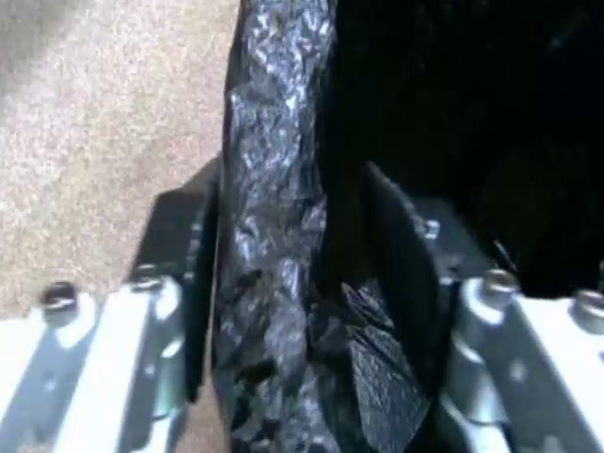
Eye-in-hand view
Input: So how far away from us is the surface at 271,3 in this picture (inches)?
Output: 4.4in.
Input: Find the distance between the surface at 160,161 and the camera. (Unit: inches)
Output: 14.0in.
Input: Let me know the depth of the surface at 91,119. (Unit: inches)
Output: 13.9in.
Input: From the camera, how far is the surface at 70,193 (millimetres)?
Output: 330mm.
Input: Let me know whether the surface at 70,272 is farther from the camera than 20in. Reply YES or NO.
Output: NO.
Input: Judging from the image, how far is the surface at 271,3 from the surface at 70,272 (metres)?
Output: 0.273m.
